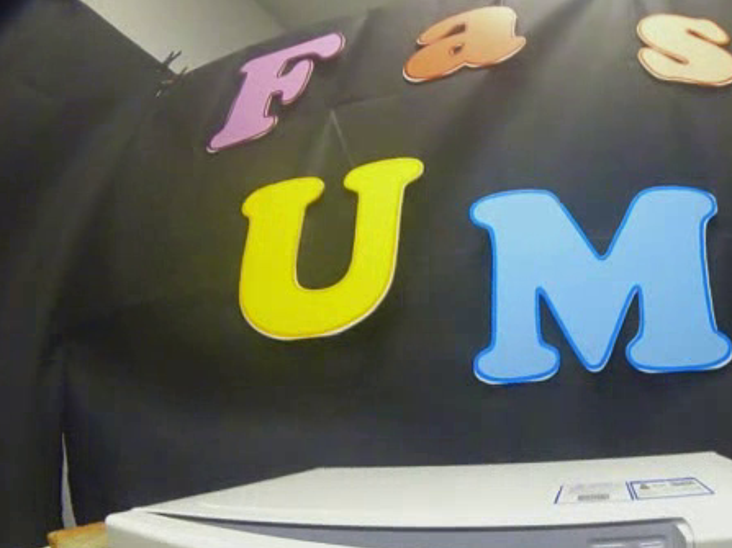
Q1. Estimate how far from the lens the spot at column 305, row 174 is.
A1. The depth is 917 millimetres.

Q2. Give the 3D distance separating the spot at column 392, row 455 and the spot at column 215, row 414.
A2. My estimate is 322 millimetres.

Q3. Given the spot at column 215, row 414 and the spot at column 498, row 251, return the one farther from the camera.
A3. I'd go with the spot at column 215, row 414.

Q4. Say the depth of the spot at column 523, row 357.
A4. The depth is 632 millimetres.

